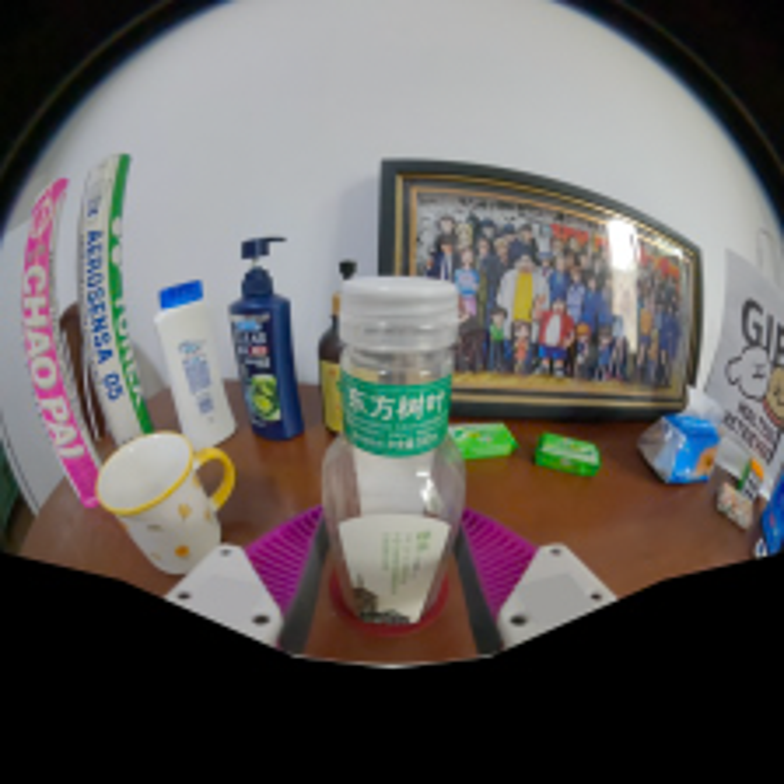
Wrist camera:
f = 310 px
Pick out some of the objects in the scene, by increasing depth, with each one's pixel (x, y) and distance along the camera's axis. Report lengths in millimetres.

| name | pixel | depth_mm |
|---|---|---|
| white yellow mug | [148, 484] | 181 |
| white bottle blue cap | [190, 292] | 263 |
| dark blue pump bottle | [260, 323] | 289 |
| green packet | [554, 453] | 304 |
| brown glass bottle | [330, 344] | 314 |
| green packet | [470, 439] | 332 |
| framed group photo | [575, 302] | 356 |

